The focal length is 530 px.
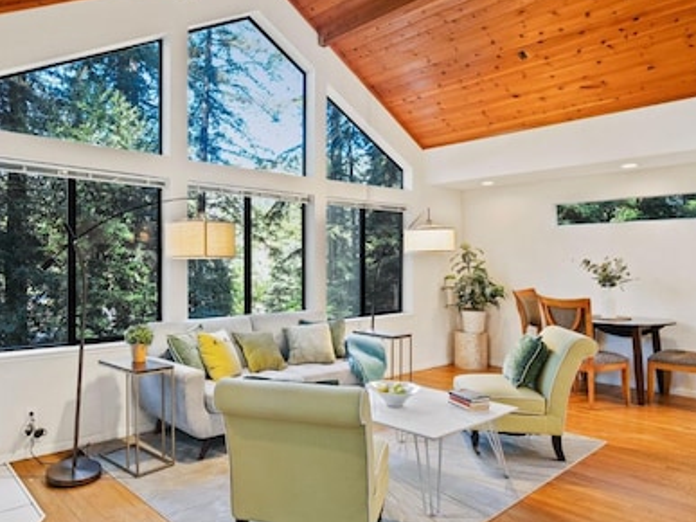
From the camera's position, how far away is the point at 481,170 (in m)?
6.52

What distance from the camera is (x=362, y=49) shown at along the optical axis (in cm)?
590

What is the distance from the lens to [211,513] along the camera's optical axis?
2763 mm

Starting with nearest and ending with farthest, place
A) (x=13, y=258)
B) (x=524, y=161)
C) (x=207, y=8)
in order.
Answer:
(x=13, y=258), (x=207, y=8), (x=524, y=161)

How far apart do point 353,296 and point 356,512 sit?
4.02 m

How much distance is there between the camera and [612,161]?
5.59 m

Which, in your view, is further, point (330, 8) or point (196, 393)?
point (330, 8)

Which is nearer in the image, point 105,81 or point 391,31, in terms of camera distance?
point 105,81

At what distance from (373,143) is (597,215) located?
2628 millimetres

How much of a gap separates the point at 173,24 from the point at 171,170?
126 centimetres

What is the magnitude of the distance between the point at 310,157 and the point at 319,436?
12.9ft

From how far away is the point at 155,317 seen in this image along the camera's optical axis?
169 inches

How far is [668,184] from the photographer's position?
593cm

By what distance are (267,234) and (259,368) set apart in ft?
4.90

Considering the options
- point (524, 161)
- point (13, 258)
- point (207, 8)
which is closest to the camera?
point (13, 258)

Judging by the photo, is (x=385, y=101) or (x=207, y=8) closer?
(x=207, y=8)

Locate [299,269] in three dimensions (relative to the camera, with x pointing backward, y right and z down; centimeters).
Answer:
(-555, -54, 9)

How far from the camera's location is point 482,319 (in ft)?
23.0

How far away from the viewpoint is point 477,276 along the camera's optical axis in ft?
23.0

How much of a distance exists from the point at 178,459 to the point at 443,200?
492 centimetres

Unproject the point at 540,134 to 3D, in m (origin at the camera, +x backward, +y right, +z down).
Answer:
(-6.04, 1.99, -1.34)

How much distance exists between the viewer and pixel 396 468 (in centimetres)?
354

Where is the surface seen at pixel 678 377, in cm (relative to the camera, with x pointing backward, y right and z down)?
(-581, 323, 116)
